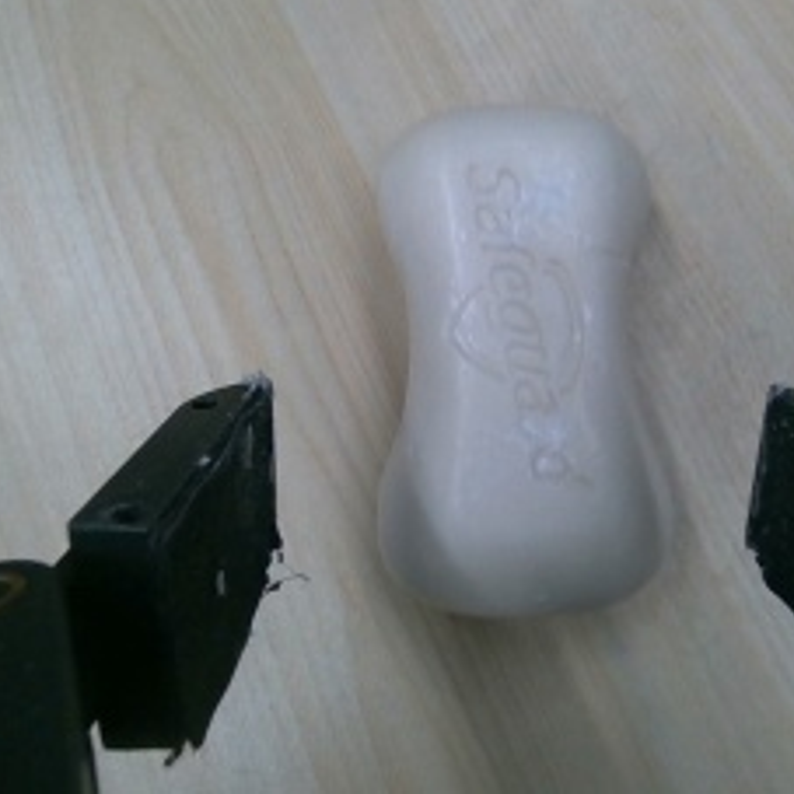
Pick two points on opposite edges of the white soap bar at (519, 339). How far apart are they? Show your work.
True size ≈ 8.7 cm
Edge pixels: (519, 110), (519, 613)
Apparent size = 613 - 110 = 503 px
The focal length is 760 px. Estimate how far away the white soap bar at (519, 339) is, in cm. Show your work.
Depth = focal length × true size / apparent size = 760 × 8.7 / 503 = 13.1 cm
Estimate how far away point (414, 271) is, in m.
0.13
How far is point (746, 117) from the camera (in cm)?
16.8
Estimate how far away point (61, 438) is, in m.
0.15
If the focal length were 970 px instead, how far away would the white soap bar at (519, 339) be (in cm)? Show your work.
Depth = focal length × true size / apparent size = 970 × 8.7 / 503 = 16.8 cm
